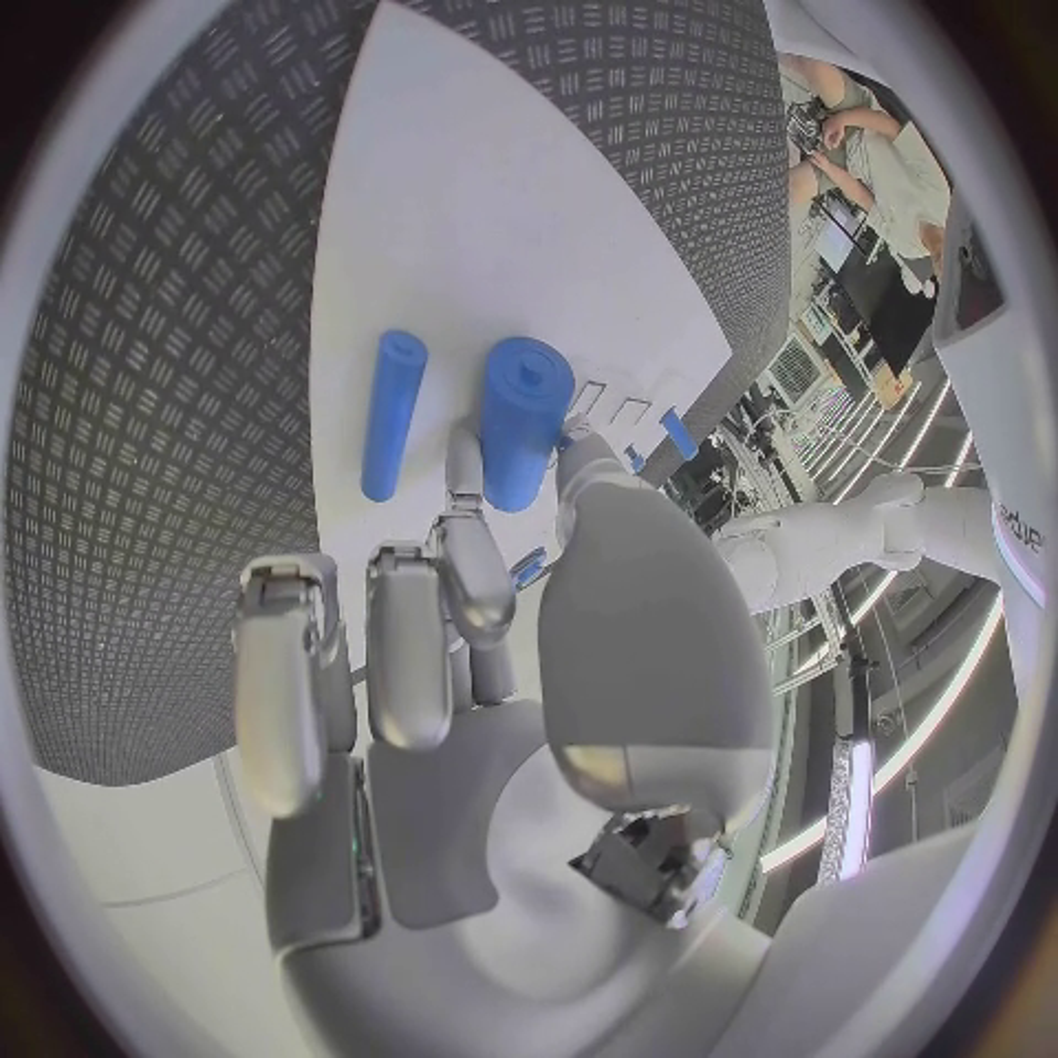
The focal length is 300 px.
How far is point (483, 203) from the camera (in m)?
0.06
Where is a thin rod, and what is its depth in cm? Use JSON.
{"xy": [389, 411], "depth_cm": 7.8}
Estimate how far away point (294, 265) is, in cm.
4.9
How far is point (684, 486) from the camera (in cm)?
162.6
